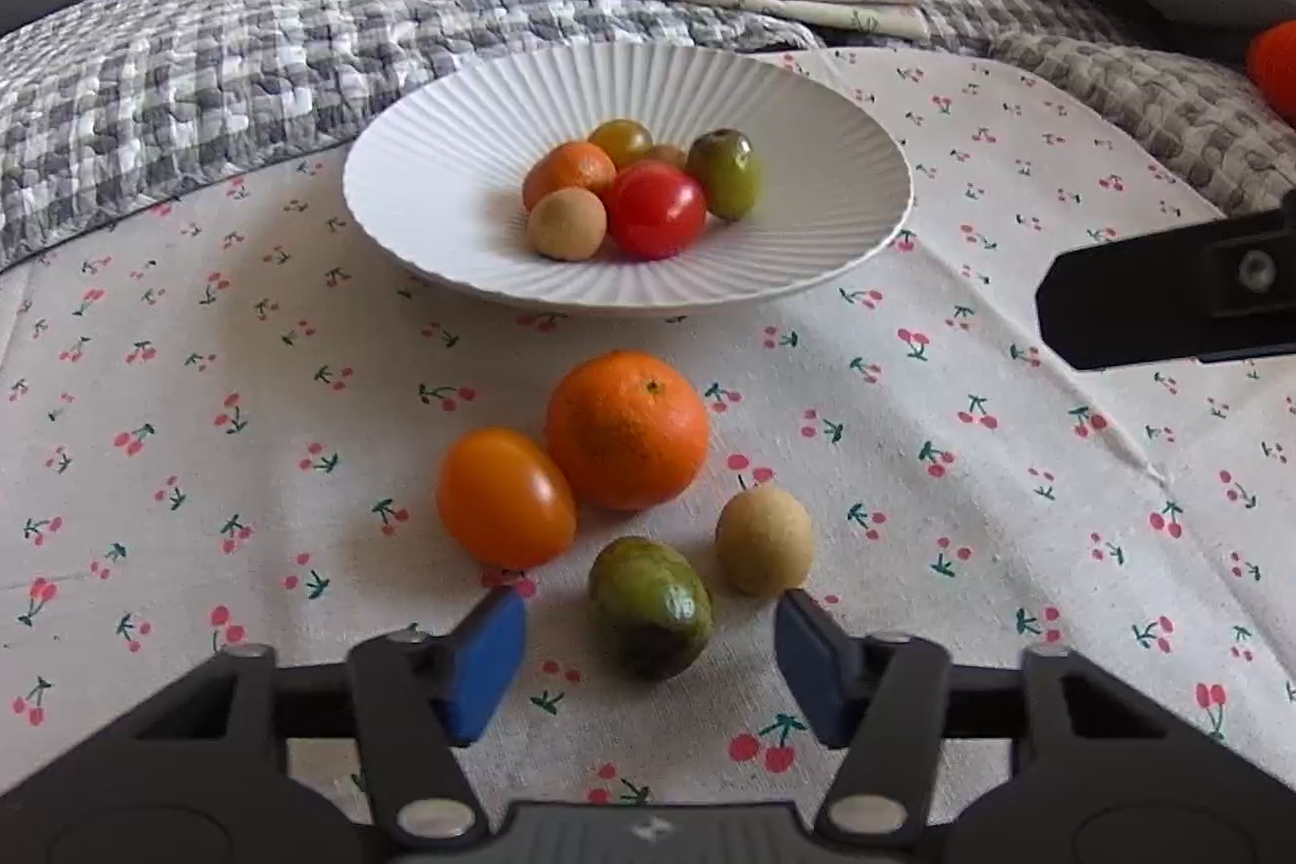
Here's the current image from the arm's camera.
(1) 1.1 cm: is the green fruit at pixel (651, 606) wider than that? True or false?
Solution: true
(2) Looking at the orange tomato at pixel (506, 498), how wide is it?
Solution: about 3.9 cm
(3) What's nearer the camera in this picture, the tan fruit at pixel (765, 539) or the white plate at pixel (464, 163)?
Solution: the tan fruit
(4) Please determine how far apart the green fruit at pixel (651, 606) and the white plate at pixel (464, 163) are.
Solution: about 20.9 cm
(5) Which of the cherry-print cloth at pixel (1055, 557) or the green fruit at pixel (651, 606) is the shorter distance from the camera?
Solution: the green fruit
